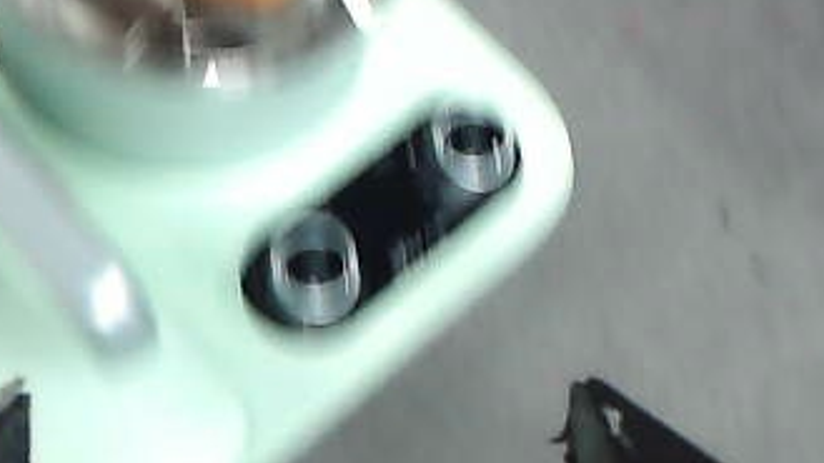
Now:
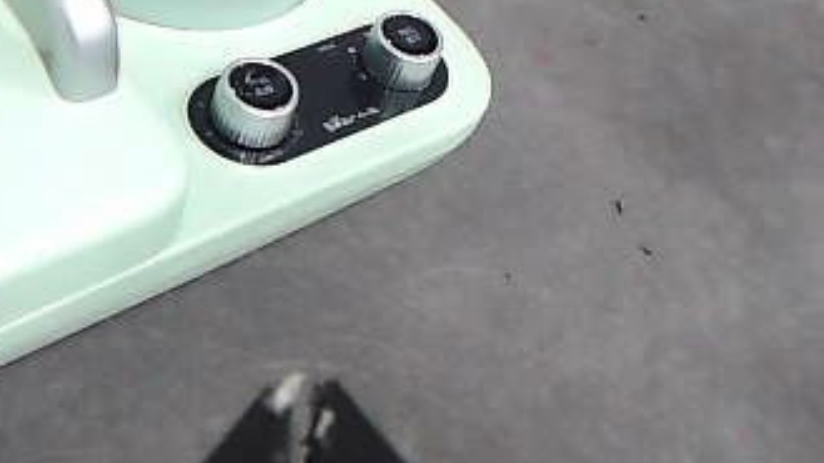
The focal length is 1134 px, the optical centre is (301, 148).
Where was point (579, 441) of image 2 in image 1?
out of view
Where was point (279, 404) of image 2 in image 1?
on the gripper
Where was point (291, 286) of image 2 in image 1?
[378, 415]
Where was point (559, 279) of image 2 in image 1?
[663, 334]
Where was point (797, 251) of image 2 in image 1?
out of view
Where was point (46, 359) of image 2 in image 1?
out of view
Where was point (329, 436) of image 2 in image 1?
on the gripper
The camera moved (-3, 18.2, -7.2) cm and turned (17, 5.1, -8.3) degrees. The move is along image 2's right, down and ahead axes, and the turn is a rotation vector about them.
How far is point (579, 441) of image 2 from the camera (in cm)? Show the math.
In image 1: out of view, so can't triangulate
Depth by eye ≈ 47.5 cm
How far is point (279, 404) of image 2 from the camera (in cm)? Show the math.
In image 1: it moves with the camera, so can't triangulate
Depth by eye ≈ 11.6 cm
